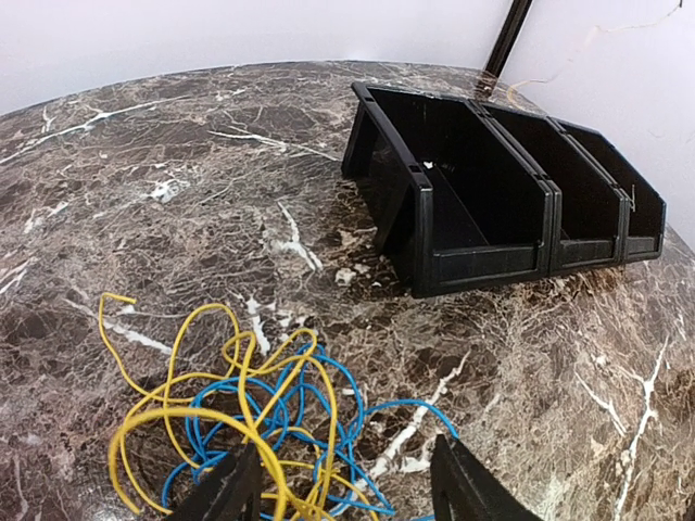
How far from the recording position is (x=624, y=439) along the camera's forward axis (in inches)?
8.01

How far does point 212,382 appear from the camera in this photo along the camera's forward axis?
0.19 m

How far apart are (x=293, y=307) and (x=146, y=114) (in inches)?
10.93

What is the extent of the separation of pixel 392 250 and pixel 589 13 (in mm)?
734

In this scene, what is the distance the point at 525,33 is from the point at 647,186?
0.55m

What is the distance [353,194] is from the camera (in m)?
0.31

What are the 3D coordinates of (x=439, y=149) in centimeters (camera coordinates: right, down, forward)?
(10.1, -11.3, 35.4)

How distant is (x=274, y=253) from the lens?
0.25 meters

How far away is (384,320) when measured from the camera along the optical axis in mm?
236

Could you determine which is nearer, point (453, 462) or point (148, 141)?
point (453, 462)

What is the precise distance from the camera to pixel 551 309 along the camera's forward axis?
27.3cm

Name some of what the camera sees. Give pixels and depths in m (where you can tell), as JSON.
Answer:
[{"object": "cables", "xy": [260, 407]}, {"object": "black tray", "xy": [478, 267], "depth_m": 0.232}, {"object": "tabletop", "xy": [163, 216], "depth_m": 0.255}]

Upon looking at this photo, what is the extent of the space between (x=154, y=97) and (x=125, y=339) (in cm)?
30.6

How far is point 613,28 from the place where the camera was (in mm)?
492

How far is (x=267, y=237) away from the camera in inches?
10.30

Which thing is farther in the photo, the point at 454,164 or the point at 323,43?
the point at 323,43

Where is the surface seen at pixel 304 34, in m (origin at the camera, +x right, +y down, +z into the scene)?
(-0.052, -0.350, 0.499)

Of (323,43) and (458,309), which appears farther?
(323,43)
